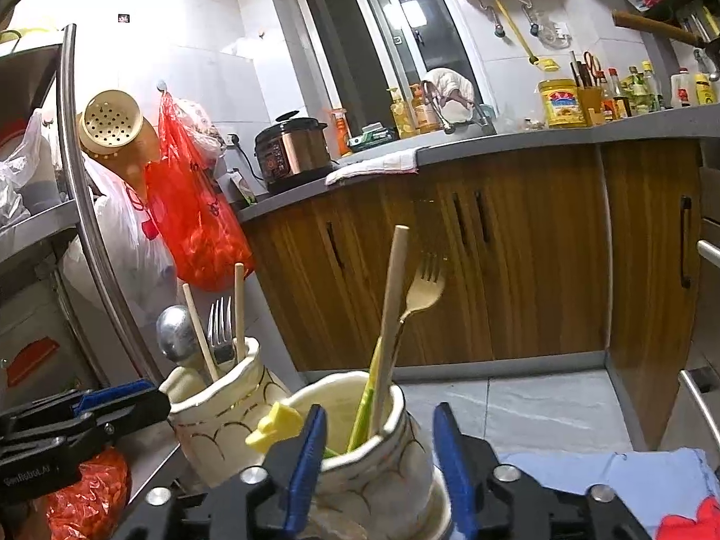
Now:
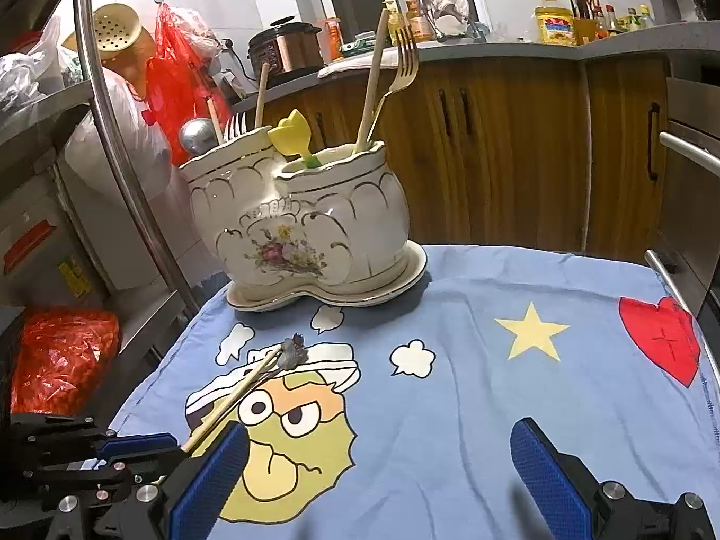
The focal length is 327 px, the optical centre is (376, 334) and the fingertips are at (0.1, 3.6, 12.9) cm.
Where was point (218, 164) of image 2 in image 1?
[200, 418]
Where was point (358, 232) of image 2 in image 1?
[374, 522]
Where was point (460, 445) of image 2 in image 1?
out of view
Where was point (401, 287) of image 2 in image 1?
out of view
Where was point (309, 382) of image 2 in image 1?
out of view
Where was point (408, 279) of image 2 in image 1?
[430, 538]
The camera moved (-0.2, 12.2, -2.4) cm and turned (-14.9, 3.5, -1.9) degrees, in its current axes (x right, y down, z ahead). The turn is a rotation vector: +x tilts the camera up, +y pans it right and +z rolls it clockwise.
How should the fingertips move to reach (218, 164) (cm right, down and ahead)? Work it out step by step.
Same point in image 1: (200, 418)
Lens distortion: too large to triangulate
Depth ~ 18.6 cm
Right of the camera ~ -11.1 cm
Down from the camera ~ -11.9 cm
From the fingertips = (right, down, depth) - fingertips = (-11.1, -11.9, 18.6) - (0.1, 3.6, 12.9) = (-11.2, -15.5, 5.7) cm
Between the fingers? no
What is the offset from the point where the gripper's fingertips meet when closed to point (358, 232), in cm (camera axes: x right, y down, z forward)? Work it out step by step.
Same point in image 1: (374, 522)
Lens distortion: too large to triangulate
Depth ~ 19.9 cm
Right of the camera ~ -1.1 cm
Down from the camera ~ -6.4 cm
From the fingertips = (right, down, depth) - fingertips = (-1.1, -6.4, 19.9) - (0.1, 3.6, 12.9) = (-1.2, -10.0, 7.0) cm
Between the fingers? no
